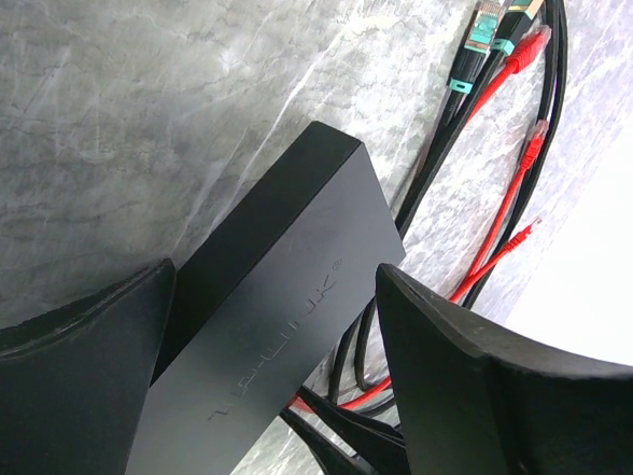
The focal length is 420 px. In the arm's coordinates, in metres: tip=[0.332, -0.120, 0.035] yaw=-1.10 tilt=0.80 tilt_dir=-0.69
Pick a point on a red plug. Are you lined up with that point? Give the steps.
Red plug: pixel (531, 46)
Spot straight below the gripper: (265, 265)
Gap right in the image: about 0.222 m
Gap up in the image: about 0.044 m
Image right, in the arm's axes = (cos(yaw), sin(yaw)) = (cos(-1.10), sin(-1.10)) = (0.454, -0.891)
Image up, in the arm's axes = (-sin(yaw), cos(yaw)) = (0.891, 0.454)
Move = gap right * image right + gap up * image up = 0.222 * (0.454, -0.891) + 0.044 * (0.891, 0.454) = (0.140, -0.178) m
New position = tip + move = (0.332, -0.120) + (0.140, -0.178) = (0.472, -0.298) m
Distance to move = sqrt(0.140^2 + (-0.178)^2) = 0.226 m
Lined up (within 0.02 m)? 0.226 >= 0.02, so no
